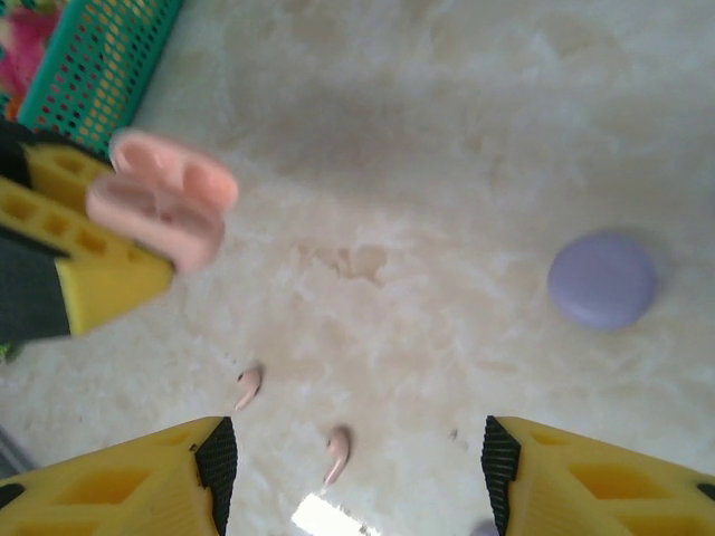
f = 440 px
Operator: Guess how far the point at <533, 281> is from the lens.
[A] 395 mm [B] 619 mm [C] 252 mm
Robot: C
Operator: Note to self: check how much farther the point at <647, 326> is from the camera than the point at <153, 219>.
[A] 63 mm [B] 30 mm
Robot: A
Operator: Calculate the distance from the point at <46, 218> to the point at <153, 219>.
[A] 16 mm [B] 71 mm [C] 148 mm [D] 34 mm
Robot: D
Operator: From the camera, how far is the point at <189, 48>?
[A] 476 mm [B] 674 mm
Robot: A
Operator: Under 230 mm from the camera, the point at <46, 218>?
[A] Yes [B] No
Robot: A
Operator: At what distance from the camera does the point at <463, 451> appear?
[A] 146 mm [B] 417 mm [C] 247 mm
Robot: C
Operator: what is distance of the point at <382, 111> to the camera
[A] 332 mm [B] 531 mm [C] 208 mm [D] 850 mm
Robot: A
